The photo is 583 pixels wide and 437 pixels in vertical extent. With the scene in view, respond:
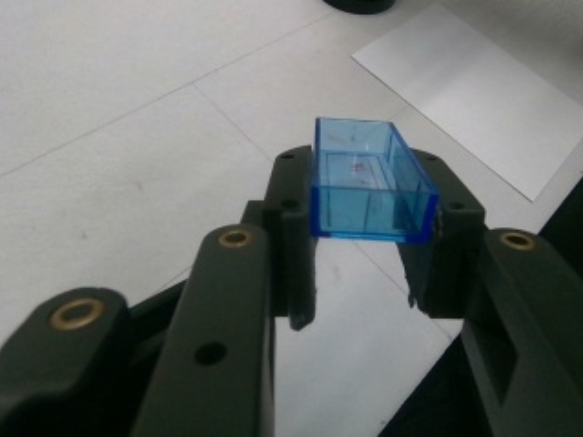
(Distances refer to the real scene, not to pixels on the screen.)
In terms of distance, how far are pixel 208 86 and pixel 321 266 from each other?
0.126 m

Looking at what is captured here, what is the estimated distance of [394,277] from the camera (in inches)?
7.51

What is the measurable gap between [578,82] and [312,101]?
0.209 meters

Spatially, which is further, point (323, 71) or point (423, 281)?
point (323, 71)

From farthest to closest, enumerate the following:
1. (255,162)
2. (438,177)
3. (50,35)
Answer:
(50,35) → (255,162) → (438,177)

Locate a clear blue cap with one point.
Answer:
(370, 179)

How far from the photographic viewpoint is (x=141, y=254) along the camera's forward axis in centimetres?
18.4

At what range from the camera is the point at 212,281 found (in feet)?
0.229

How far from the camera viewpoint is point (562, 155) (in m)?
0.240

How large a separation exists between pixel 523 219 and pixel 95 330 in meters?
0.224

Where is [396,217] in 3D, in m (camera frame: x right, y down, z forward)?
(0.025, 0.000, 0.093)

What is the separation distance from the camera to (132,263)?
182 mm

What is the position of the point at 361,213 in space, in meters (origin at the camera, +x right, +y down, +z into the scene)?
(0.017, -0.001, 0.093)

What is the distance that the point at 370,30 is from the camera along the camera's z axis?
276 millimetres

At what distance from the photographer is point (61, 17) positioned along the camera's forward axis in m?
0.248

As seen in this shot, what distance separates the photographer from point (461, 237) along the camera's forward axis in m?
0.086

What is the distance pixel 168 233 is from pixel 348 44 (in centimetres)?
17.6

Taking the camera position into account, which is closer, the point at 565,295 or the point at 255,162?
the point at 565,295
